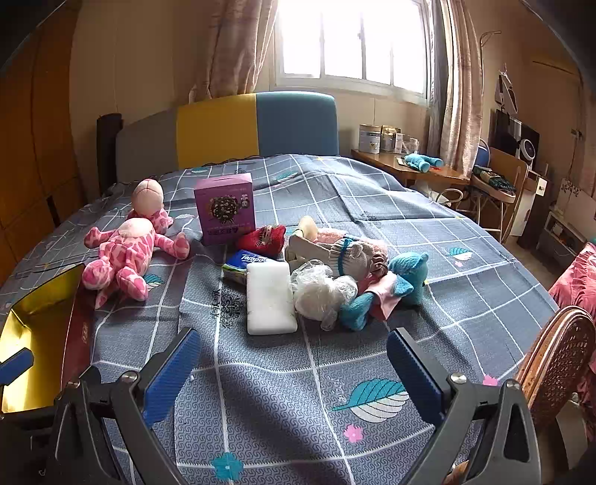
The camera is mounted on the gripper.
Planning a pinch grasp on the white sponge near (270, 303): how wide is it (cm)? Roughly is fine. 5cm
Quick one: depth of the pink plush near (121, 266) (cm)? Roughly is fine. 29cm
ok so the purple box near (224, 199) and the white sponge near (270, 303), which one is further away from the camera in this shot The purple box
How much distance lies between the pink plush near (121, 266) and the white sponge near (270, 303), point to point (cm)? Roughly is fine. 25cm
